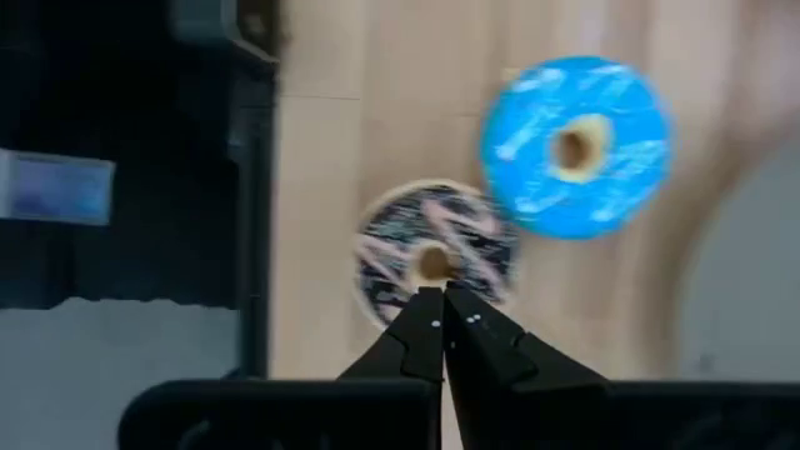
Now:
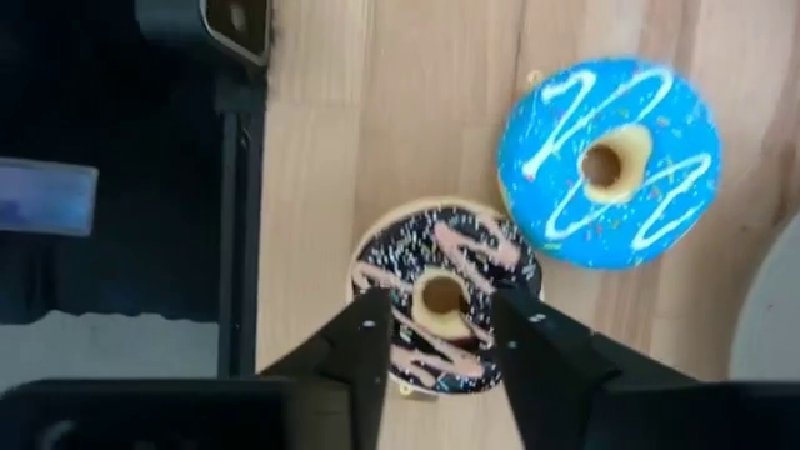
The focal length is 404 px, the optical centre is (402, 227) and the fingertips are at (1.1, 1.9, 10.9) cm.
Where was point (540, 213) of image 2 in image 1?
[518, 190]
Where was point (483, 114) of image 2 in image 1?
[467, 106]
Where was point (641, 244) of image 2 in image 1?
[604, 217]
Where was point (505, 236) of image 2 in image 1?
[487, 212]
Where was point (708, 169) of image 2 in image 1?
[659, 152]
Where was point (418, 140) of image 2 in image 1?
[411, 129]
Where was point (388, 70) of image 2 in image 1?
[384, 68]
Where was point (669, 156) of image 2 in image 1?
[627, 142]
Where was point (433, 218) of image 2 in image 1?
[424, 196]
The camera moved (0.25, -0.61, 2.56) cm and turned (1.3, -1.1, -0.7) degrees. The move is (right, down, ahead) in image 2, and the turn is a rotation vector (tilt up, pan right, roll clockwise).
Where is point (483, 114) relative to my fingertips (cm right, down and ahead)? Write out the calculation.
Match in image 1: (467, 106)
Lens distortion: small
With the camera's turn undone = (467, 106) rotated by (-1.3, 1.1, 0.7) degrees = (476, 116)
Shift in x = 476 − 483 = -7 px, too small to triangulate
Depth ≈ 17.5 cm
Right of the camera = (x − centre x) × depth / focal length = (483 − 402) × 17.5 / 404 = 3.5 cm
Down from the camera = (y − centre y) × depth / focal length = (114 − 227) × 17.5 / 404 = -4.9 cm
From the fingertips = (right, down, depth) − fingertips = (3.5, -4.9, 17.5) − (1.1, 1.9, 10.9) = (2.4, -6.8, 6.6) cm
Between the fingers? no
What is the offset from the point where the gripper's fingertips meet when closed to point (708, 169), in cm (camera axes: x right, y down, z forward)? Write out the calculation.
Match in image 1: (659, 152)
Lens distortion: small
With the camera's turn undone = (659, 152) rotated by (-1.3, 1.1, 0.7) degrees = (670, 164)
Shift in x = 670 − 708 = -38 px
Pixels from centre = 670 − 402 = 268 px
Depth = (focal length × move right − pixels from centre × move ahead) / shift = (404 × 0.25 − 268 × 2.56) / (-38) = (101 − 686.08) / (-38) = -585.08 / (-38) = 15.4 cm
Right of the camera = (x − centre x) × depth / focal length = (708 − 402) × 15.4 / 404 = 11.7 cm
Down from the camera = (y − centre y) × depth / focal length = (169 − 227) × 15.4 / 404 = -2.2 cm
From the fingertips = (right, down, depth) − fingertips = (11.7, -2.2, 15.4) − (1.1, 1.9, 10.9) = (10.6, -4.1, 4.5) cm
Between the fingers? no
